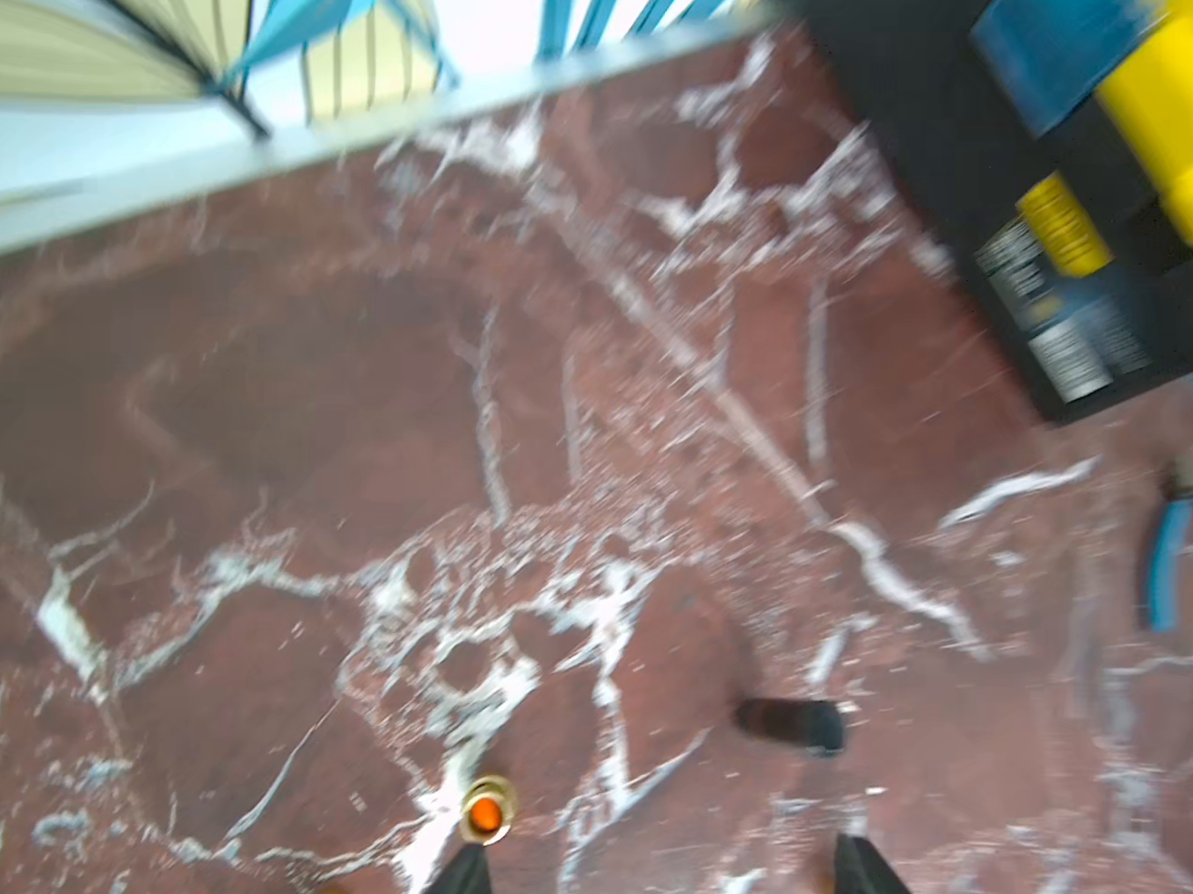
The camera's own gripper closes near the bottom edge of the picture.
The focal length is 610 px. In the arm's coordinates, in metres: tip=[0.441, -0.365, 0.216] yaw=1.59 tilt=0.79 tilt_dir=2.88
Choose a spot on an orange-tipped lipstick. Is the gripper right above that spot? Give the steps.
Orange-tipped lipstick: pixel (490, 813)
Going straight down, the gripper lands at: (547, 760)
Error right in the image ≈ -0.024 m
Error up in the image ≈ -0.013 m
Image right, in the arm's axes = (cos(yaw), sin(yaw)) = (cos(1.59), sin(1.59)) = (-0.019, 1.000)
Image up, in the arm's axes = (-sin(yaw), cos(yaw)) = (-1.000, -0.019)
Move = error right · image right + error up · image up = -0.024 · (-0.019, 1.000) + (-0.013) · (-1.000, -0.019) = (0.013, -0.024) m
Target = tip + move = (0.441, -0.365) + (0.013, -0.024) = (0.454, -0.389) m
Distance to move = √(0.013² + (-0.024)²) = 0.027 m
Lined up (within 0.02 m)? 0.027 ≥ 0.02, so no
